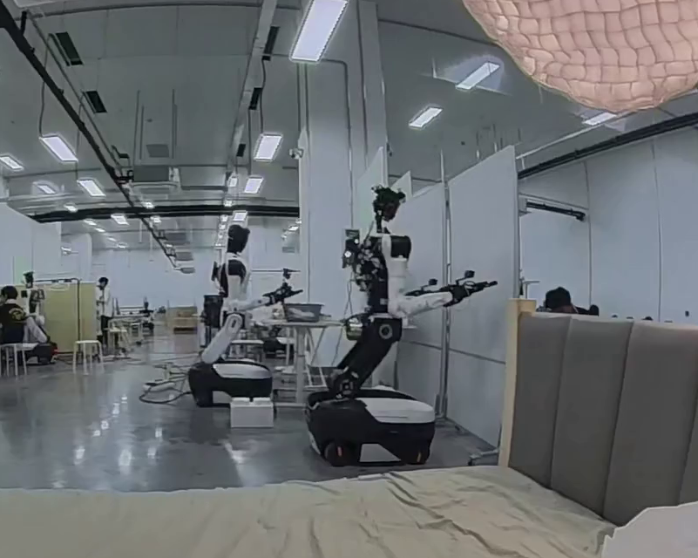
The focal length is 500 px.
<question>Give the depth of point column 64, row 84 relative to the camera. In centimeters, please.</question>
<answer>593 cm</answer>
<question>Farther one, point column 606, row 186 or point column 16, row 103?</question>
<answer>Point column 606, row 186</answer>
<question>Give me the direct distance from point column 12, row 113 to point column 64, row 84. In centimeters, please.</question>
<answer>108 cm</answer>
